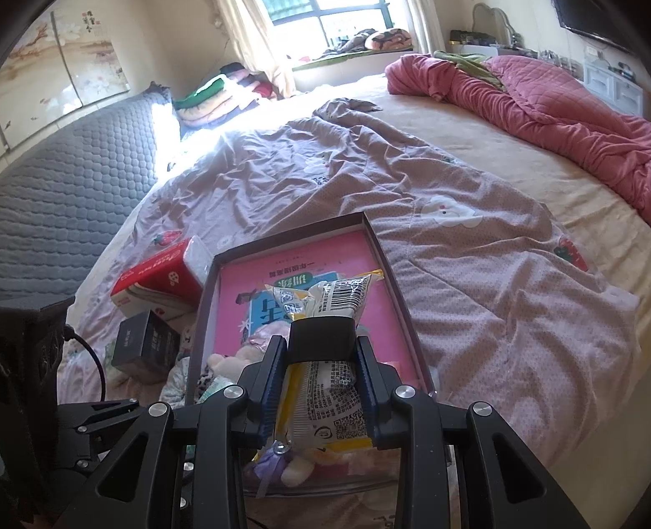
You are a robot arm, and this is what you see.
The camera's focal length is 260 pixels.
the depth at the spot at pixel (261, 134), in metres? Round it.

Approx. 0.78 metres

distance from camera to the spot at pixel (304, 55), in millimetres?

Approx. 2427 millimetres

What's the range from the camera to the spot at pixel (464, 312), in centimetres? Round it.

Approx. 23 centimetres

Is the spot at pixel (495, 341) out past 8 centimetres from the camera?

Yes

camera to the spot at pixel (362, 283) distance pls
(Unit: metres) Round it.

Approx. 0.13 metres

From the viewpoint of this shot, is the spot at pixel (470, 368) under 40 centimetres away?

Yes

